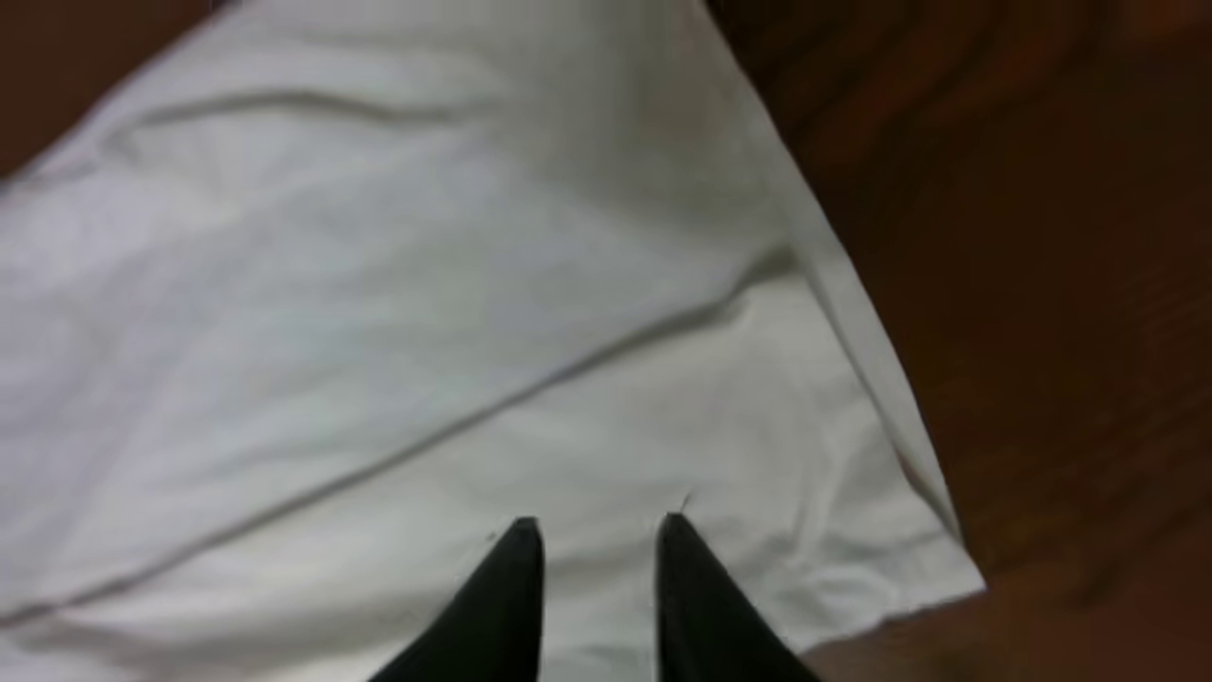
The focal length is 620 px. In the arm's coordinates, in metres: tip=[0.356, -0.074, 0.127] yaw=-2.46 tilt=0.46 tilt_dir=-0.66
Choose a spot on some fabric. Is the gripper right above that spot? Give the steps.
Fabric: at (472, 323)
Spot straight below the gripper: (643, 438)
Offset right in the image ≈ -0.066 m
Offset up in the image ≈ 0.044 m
Image right, in the arm's axes = (cos(yaw), sin(yaw)) = (cos(-2.46), sin(-2.46)) = (-0.777, -0.630)
Image up, in the arm's axes = (-sin(yaw), cos(yaw)) = (0.630, -0.777)
Move = offset right * image right + offset up * image up = -0.066 * (-0.777, -0.630) + 0.044 * (0.630, -0.777) = (0.079, 0.007) m
New position = tip + move = (0.356, -0.074) + (0.079, 0.007) = (0.435, -0.067) m
Distance to move = sqrt(0.079^2 + 0.007^2) = 0.079 m
Lined up (within 0.02 m)? 0.079 >= 0.02, so no
